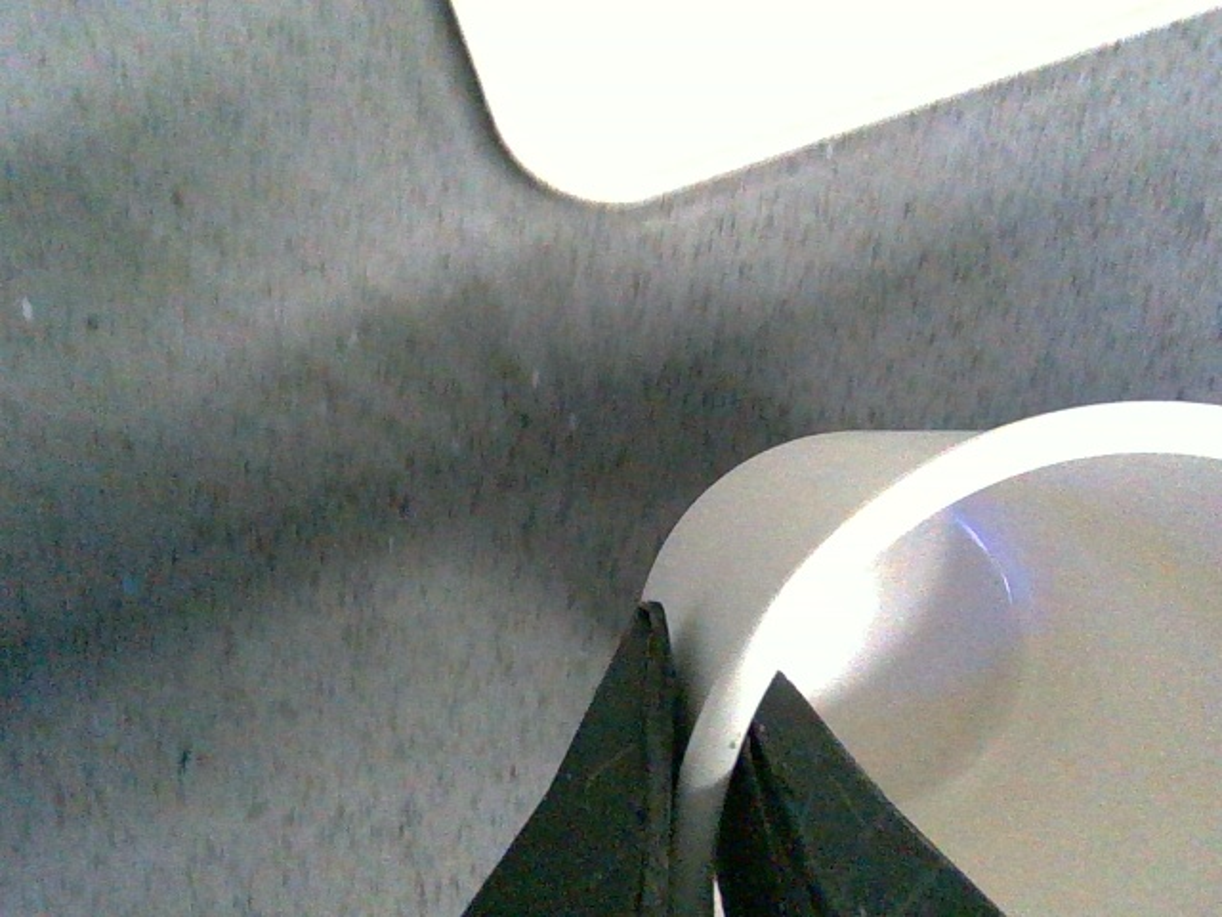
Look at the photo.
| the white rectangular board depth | 21.7 cm |
